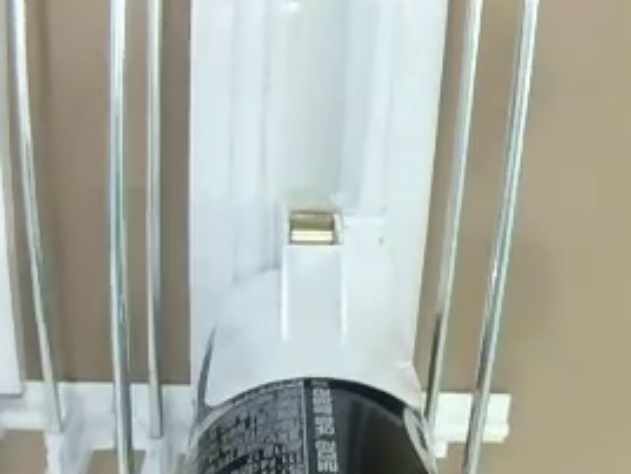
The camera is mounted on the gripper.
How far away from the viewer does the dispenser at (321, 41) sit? 9 inches.
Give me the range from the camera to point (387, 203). 9 inches.
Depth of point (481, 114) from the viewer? 9 inches.
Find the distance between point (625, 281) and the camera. 10 inches.
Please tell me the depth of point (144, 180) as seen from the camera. 9 inches.
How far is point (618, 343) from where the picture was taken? 10 inches.
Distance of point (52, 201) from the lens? 9 inches.
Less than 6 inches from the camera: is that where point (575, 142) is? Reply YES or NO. NO.
